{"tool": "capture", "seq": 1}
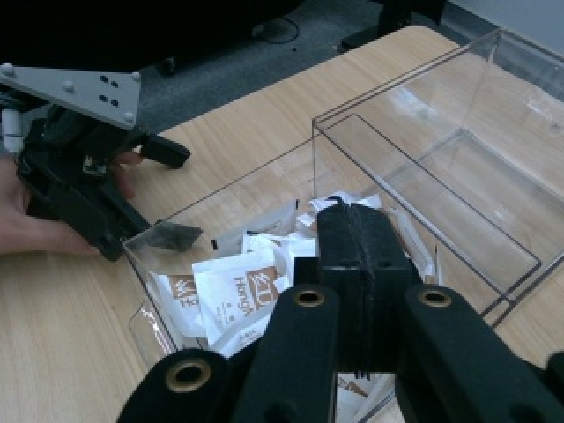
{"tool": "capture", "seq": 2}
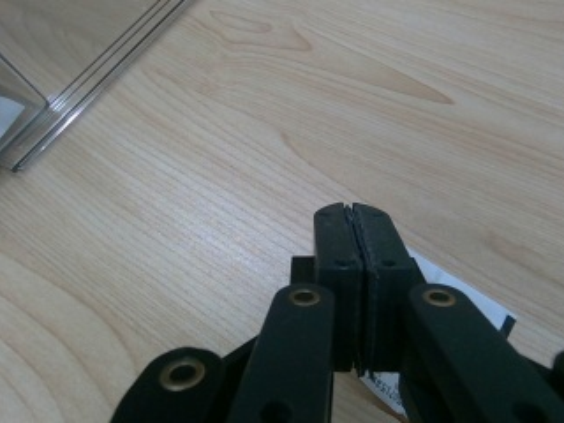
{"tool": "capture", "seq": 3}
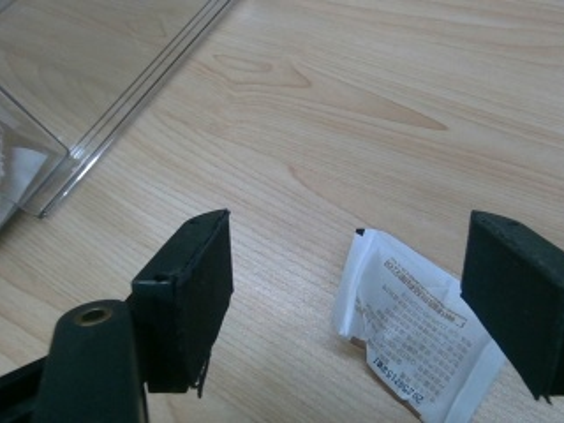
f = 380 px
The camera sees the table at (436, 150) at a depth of 0.17 meters.
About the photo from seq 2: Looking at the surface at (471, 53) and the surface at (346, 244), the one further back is the surface at (471, 53).
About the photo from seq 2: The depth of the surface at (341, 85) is 0.17 meters.
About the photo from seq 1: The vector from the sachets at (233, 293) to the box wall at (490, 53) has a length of 0.28 meters.
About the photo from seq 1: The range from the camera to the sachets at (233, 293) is 0.23 meters.
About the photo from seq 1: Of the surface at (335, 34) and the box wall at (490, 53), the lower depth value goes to the box wall at (490, 53).
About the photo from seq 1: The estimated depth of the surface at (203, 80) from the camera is 1.44 meters.
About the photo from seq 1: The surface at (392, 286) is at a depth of 0.08 meters.
